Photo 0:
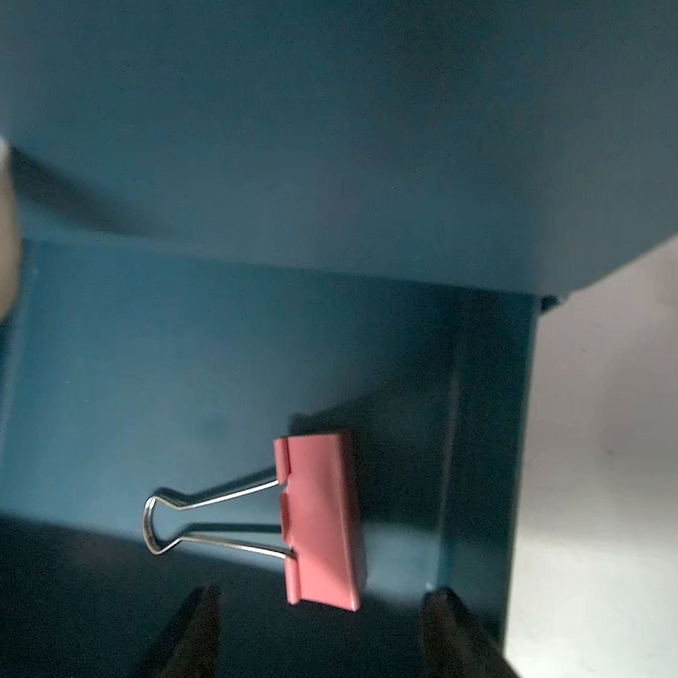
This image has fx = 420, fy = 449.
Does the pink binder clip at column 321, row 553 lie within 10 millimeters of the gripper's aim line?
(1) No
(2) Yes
1
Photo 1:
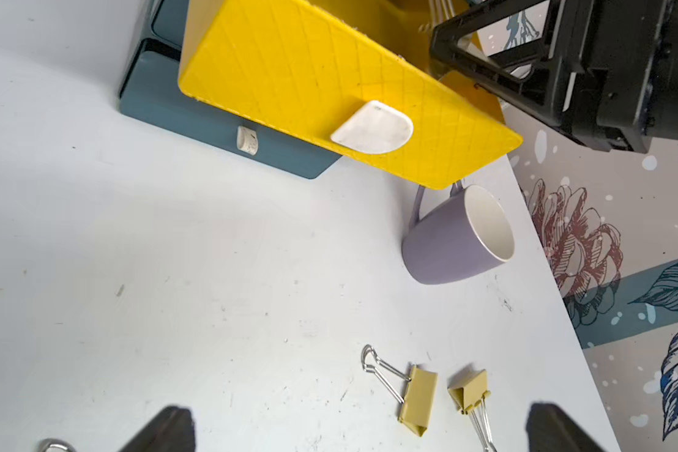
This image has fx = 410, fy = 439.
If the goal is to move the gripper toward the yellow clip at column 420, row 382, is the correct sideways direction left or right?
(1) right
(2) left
1
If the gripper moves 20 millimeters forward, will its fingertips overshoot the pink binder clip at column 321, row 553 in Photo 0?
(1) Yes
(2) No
2
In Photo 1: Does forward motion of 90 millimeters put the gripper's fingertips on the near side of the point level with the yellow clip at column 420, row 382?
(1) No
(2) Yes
2
